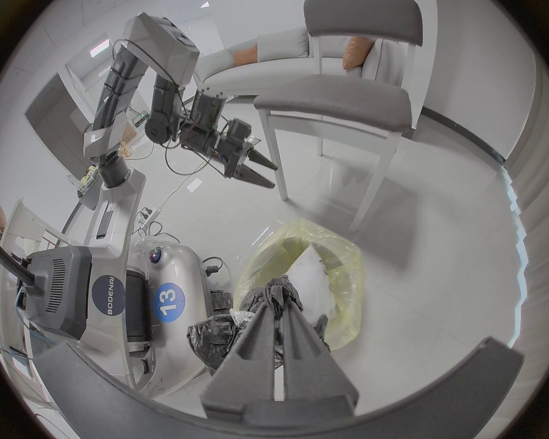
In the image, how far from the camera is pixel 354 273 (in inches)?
10.58

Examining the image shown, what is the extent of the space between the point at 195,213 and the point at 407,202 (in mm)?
1075

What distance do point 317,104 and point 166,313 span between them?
58.4 cm

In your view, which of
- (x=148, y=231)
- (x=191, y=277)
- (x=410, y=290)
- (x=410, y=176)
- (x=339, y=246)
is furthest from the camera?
(x=148, y=231)

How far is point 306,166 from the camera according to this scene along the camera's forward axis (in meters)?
0.802

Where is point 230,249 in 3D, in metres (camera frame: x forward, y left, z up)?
(0.633, 0.188, -0.128)

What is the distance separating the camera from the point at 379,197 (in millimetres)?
612

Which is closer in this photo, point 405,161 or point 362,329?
point 362,329

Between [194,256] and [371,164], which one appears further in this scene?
[371,164]

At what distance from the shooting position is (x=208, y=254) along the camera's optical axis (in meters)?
0.642

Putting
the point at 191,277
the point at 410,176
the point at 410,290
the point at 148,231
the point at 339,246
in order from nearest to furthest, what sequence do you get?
the point at 339,246 → the point at 191,277 → the point at 410,290 → the point at 410,176 → the point at 148,231

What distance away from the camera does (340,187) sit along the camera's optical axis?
0.683 m

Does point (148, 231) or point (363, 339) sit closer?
point (363, 339)

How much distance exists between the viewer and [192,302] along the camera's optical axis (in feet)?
1.028

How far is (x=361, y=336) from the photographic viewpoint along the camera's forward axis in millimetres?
369

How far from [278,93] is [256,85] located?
1385 millimetres

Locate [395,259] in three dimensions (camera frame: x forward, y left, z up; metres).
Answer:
(0.463, -0.450, -0.148)

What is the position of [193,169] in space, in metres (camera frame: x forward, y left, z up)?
(1.034, 0.603, 0.375)

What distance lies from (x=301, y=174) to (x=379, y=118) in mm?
574

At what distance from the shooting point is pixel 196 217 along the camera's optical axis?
77.6cm

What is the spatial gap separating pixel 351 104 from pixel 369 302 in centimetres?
55.9

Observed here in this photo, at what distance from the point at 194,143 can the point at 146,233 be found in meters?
0.910

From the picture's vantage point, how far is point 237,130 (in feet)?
0.843
